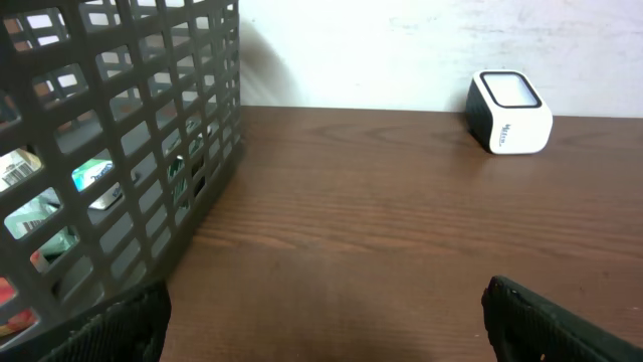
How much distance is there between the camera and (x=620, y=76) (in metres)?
0.55

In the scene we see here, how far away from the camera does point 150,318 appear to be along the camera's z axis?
89mm

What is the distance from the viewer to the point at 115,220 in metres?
0.19

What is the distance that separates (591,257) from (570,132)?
1.016 feet

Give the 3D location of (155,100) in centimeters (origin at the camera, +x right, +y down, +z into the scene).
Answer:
(-10.9, -5.3, 21.0)

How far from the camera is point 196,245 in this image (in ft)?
1.05

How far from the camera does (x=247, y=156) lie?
458mm

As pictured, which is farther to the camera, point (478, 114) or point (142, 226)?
point (478, 114)

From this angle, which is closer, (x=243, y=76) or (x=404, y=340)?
(x=404, y=340)

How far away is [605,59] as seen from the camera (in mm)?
536

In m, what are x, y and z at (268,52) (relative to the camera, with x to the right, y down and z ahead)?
(-0.092, -0.215, 0.543)

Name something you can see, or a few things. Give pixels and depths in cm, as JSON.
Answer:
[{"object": "basket wall", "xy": [120, 151], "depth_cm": 18.1}]

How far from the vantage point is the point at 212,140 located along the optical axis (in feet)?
1.08

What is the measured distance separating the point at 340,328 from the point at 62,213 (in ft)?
0.64

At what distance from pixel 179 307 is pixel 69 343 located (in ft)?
0.73

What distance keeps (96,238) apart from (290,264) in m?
0.16

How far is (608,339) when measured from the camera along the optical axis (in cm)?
6.0

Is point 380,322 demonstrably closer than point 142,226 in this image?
No
